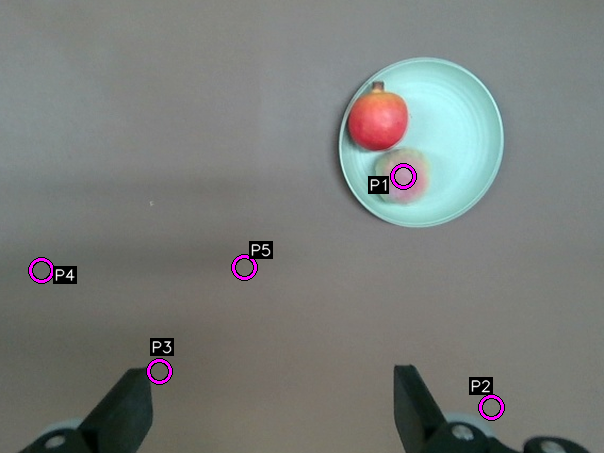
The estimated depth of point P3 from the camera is sixty-five centimetres.
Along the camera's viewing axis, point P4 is sixty-one centimetres out.
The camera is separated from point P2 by sixty-seven centimetres.
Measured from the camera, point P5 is sixty-two centimetres away.
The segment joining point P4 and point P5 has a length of thirty-one centimetres.
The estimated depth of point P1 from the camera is fifty-four centimetres.
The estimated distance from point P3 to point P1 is forty-eight centimetres.
